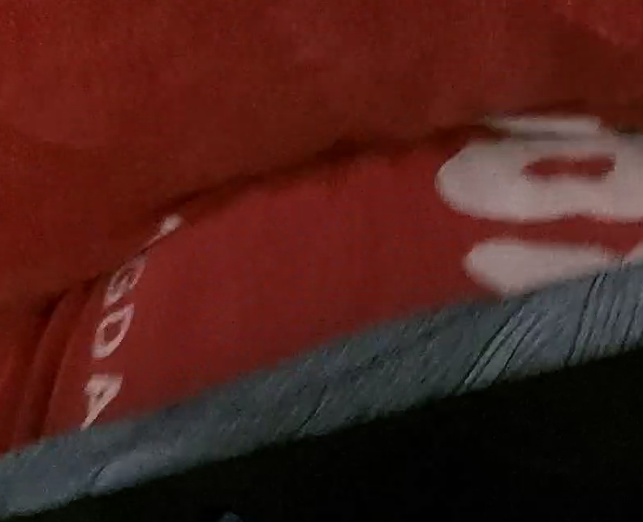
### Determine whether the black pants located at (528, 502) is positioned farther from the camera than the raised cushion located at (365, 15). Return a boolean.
False

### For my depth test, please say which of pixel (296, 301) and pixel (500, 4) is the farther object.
Pixel (296, 301)

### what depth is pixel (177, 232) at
28.6 cm

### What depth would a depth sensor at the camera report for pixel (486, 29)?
16.4 cm

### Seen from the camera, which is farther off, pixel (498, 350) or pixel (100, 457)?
Pixel (100, 457)

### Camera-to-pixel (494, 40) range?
16.8 cm

